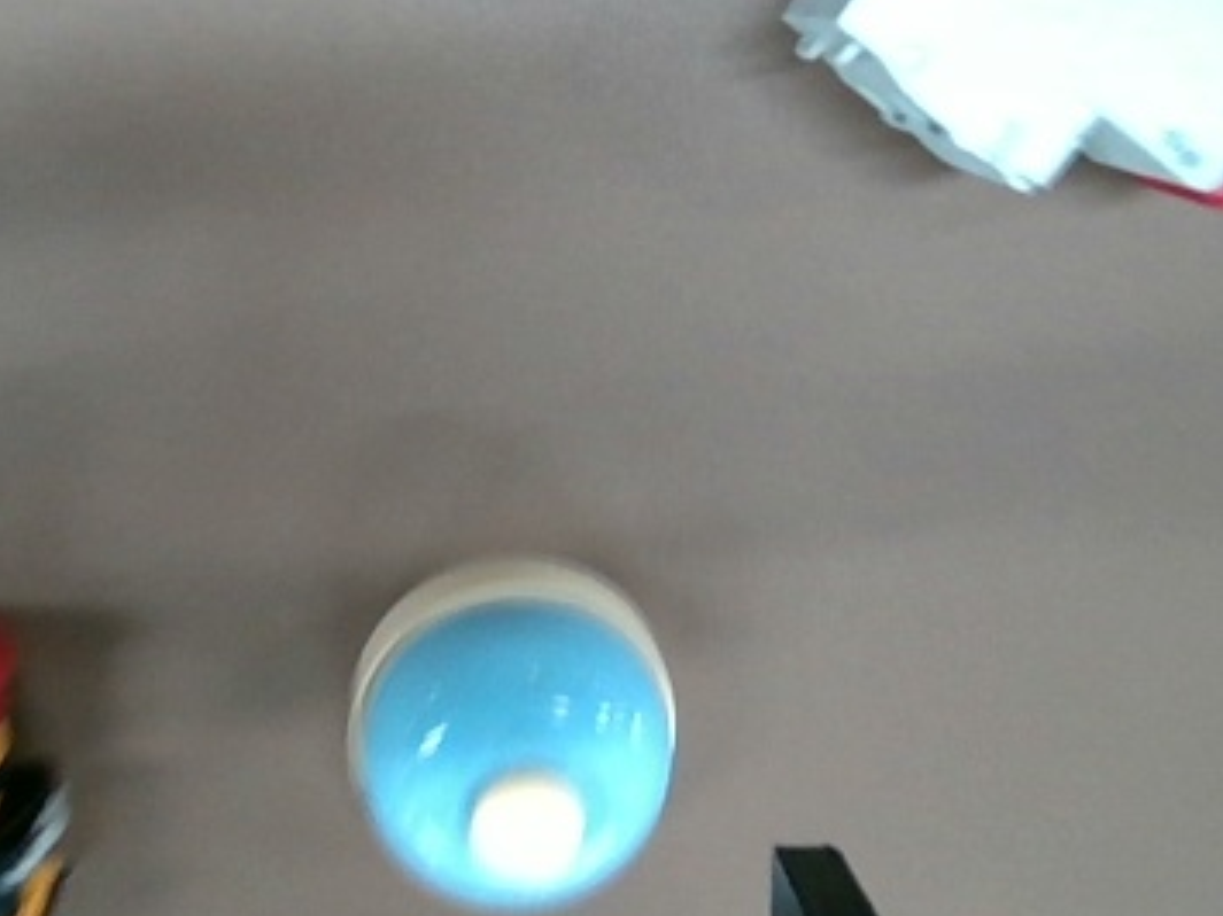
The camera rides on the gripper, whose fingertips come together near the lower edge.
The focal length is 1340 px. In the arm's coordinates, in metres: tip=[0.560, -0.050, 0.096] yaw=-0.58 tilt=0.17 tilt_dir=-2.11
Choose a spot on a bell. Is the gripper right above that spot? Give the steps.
Bell: at (515, 731)
Spot straight below the gripper: (403, 552)
Offset right in the image ≈ 0.020 m
Offset up in the image ≈ -0.017 m
Image right, in the arm's axes = (cos(yaw), sin(yaw)) = (cos(-0.58), sin(-0.58)) = (0.836, -0.548)
Image up, in the arm's axes = (-sin(yaw), cos(yaw)) = (0.548, 0.836)
Move = offset right · image right + offset up · image up = 0.020 · (0.836, -0.548) + (-0.017) · (0.548, 0.836) = (0.007, -0.025) m
Goal = tip + move = (0.560, -0.050) + (0.007, -0.025) = (0.567, -0.075) m
Length of the move = √(0.007² + (-0.025)²) = 0.026 m
Lined up (within 0.02 m)? 0.026 ≥ 0.02, so no
